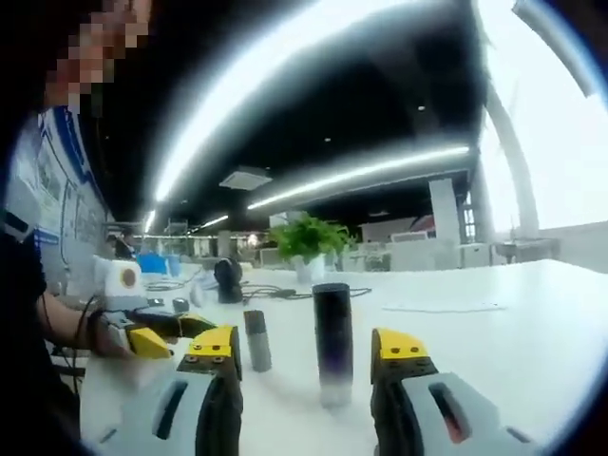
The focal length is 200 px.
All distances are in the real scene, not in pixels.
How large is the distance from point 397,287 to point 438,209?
4.754m

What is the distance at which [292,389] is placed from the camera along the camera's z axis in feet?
0.569

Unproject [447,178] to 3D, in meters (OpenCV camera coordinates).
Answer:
(3.508, -1.474, 4.242)

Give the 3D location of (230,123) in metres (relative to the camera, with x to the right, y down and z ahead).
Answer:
(-1.180, -1.592, 2.370)

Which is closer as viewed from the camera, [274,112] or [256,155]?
[274,112]

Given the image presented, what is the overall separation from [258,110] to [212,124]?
0.718m

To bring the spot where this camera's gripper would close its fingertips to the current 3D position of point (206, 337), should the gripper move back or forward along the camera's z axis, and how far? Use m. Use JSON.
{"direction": "back", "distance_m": 0.046}

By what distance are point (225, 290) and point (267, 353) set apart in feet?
1.366

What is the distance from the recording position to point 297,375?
203 mm

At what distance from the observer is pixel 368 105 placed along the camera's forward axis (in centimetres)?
226.0

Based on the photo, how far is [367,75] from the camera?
1.717 metres

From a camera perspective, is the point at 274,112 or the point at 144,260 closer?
the point at 144,260

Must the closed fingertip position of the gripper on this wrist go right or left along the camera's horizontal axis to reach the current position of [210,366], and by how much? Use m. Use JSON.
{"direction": "left", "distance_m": 0.051}

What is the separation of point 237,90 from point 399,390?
2.645m

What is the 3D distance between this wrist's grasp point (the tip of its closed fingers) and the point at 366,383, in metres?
0.132

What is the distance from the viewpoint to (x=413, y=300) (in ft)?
1.556

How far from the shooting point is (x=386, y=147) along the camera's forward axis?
327.2 cm

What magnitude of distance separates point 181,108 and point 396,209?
16.648ft

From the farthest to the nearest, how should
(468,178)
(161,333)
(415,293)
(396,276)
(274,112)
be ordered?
(468,178), (274,112), (396,276), (415,293), (161,333)

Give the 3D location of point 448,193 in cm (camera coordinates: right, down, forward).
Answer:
(347.7, -106.1, 423.5)

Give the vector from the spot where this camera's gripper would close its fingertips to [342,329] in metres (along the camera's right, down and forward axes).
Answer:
(0.013, 0.022, 0.023)

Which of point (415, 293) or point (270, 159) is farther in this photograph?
point (270, 159)

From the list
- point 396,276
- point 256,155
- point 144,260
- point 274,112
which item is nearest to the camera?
point 396,276

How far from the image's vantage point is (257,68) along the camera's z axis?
153.8cm

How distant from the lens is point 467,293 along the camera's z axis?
43.0 centimetres

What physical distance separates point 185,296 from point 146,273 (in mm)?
707

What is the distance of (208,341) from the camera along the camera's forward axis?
7.8 cm
